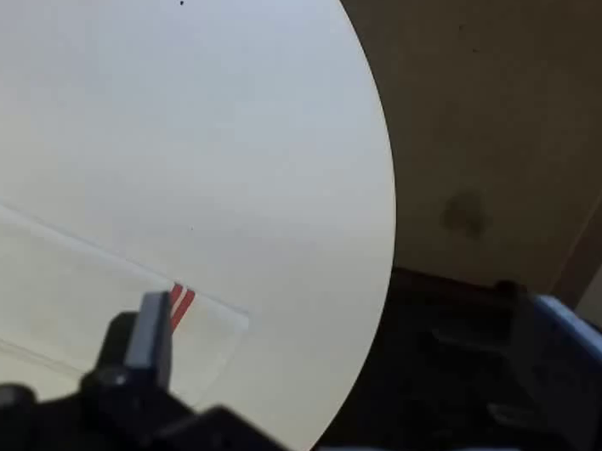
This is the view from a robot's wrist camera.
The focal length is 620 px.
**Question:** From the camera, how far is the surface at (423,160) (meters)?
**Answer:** 1.547 meters

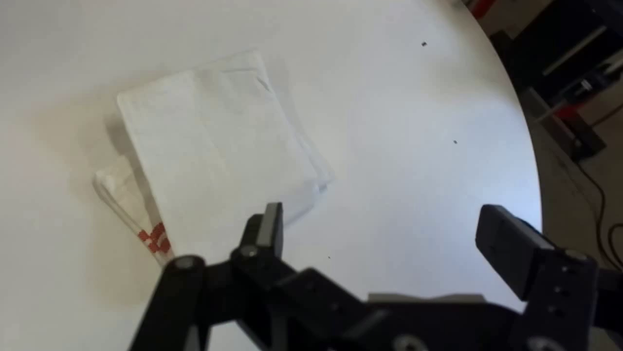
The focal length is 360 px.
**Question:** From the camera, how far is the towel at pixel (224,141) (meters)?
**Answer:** 0.370 meters

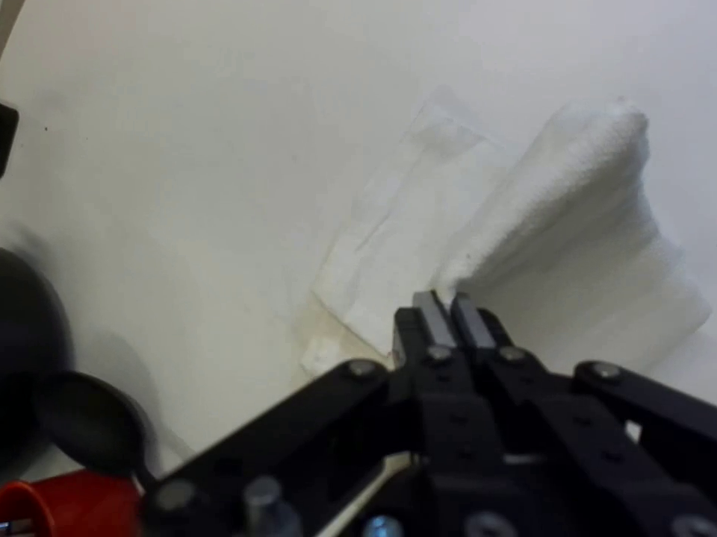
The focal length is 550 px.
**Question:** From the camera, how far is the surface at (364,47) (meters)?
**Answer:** 0.365 meters

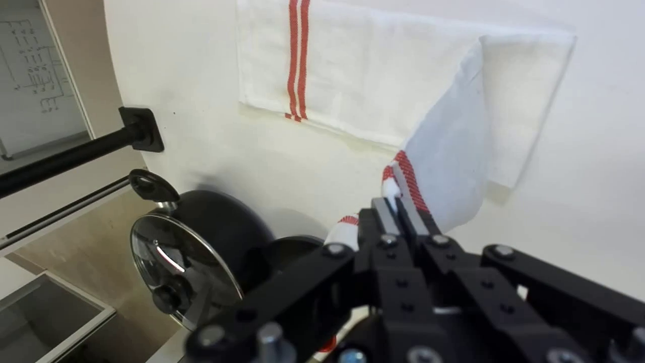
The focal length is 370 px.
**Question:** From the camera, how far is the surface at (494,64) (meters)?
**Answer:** 0.331 meters

